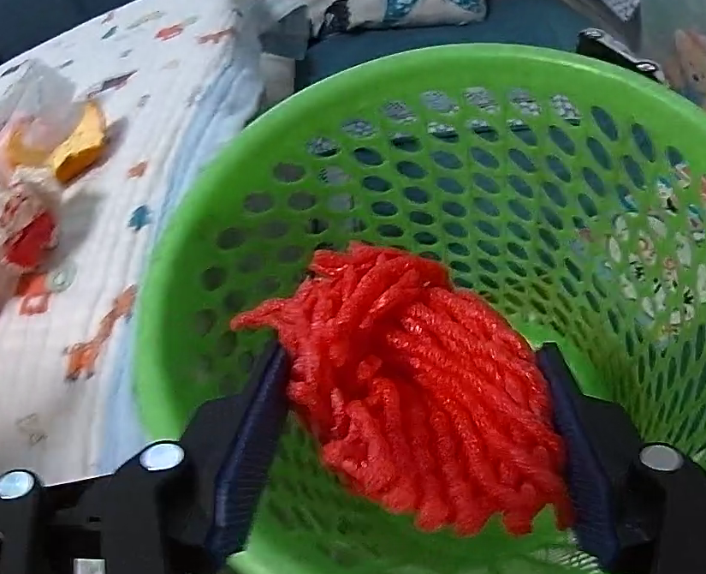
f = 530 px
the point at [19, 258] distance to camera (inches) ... 8.9
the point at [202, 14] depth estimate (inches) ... 16.2
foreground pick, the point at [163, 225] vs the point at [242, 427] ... point at [242, 427]
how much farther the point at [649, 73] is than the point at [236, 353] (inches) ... 12.9
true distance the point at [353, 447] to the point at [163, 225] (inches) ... 6.9
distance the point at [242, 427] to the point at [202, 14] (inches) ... 17.0
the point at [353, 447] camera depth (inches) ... 3.9
